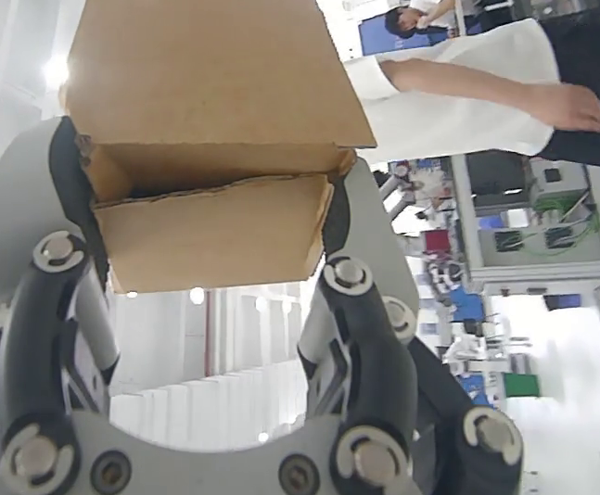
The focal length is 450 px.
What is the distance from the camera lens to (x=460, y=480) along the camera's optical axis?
0.267 ft

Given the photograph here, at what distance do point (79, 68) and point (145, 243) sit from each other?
0.173 feet

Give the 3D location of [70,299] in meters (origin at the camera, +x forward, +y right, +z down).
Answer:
(0.077, -0.042, 0.010)

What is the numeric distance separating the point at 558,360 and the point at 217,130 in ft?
20.24

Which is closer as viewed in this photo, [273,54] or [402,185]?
[273,54]

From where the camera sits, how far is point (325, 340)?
0.09 metres

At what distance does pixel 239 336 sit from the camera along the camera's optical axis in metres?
8.32

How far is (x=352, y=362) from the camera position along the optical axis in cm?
8.3

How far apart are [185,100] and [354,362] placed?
7.2 cm

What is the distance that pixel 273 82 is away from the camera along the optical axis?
116 mm

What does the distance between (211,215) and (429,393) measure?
0.06 metres

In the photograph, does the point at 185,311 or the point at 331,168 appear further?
the point at 185,311

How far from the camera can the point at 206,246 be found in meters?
0.13

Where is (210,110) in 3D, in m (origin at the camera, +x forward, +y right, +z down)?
(0.107, -0.022, -0.034)

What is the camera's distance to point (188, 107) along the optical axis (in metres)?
0.11

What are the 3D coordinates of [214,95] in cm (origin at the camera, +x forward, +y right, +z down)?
(11.0, -2.1, -3.9)

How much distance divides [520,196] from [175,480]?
375.8 cm

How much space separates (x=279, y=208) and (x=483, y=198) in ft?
12.17

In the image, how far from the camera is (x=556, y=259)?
9.661ft

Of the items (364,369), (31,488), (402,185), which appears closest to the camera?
(31,488)

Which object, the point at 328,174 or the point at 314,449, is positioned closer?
the point at 314,449

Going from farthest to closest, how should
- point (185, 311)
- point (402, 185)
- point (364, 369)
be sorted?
point (185, 311) → point (402, 185) → point (364, 369)

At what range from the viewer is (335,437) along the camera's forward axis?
0.07 m
